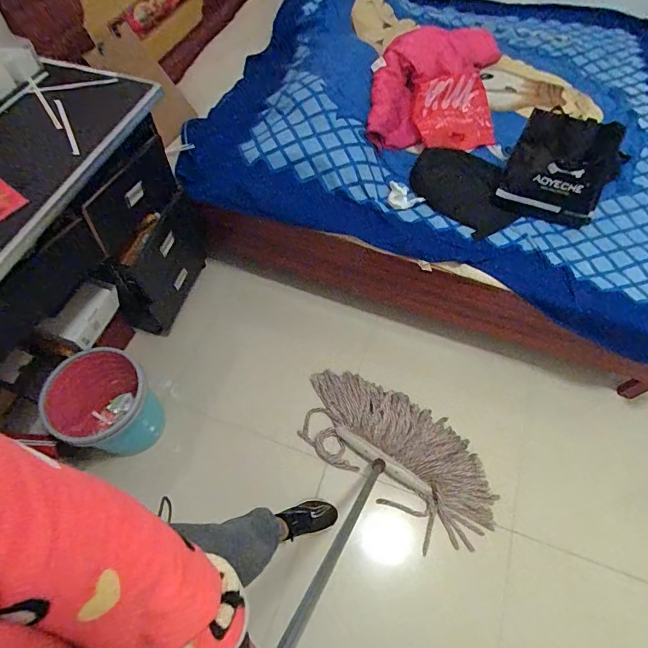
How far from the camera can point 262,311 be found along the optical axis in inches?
72.99

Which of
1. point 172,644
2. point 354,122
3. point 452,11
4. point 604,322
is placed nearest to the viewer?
point 172,644

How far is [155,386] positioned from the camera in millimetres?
1563

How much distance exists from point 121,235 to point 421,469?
124.1 centimetres

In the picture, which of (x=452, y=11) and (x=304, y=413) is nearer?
(x=304, y=413)

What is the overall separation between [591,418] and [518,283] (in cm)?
78.2

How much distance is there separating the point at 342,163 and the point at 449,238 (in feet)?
1.496

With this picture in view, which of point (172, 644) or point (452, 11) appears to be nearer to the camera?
point (172, 644)

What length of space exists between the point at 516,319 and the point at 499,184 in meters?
0.470

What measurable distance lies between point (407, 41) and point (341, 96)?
14.46 inches

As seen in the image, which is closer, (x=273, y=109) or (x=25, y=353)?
(x=25, y=353)

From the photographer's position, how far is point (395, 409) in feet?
4.884

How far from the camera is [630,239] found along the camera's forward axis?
1.424 meters

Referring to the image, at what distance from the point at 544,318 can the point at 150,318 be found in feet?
4.628

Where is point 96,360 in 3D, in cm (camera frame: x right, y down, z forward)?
(-71.6, 11.5, 131.4)

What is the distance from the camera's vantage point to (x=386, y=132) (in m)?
1.537

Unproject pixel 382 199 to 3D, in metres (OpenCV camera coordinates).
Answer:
(0.214, -0.454, 1.522)

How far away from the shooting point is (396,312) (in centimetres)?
168.0

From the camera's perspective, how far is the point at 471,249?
1419mm

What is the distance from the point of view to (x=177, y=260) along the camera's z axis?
5.136ft

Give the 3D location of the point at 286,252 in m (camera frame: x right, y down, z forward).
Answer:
(-0.150, -0.287, 1.676)

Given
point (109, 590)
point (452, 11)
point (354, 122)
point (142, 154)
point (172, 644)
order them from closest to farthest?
point (109, 590) → point (172, 644) → point (142, 154) → point (354, 122) → point (452, 11)

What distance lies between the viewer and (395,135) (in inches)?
61.14
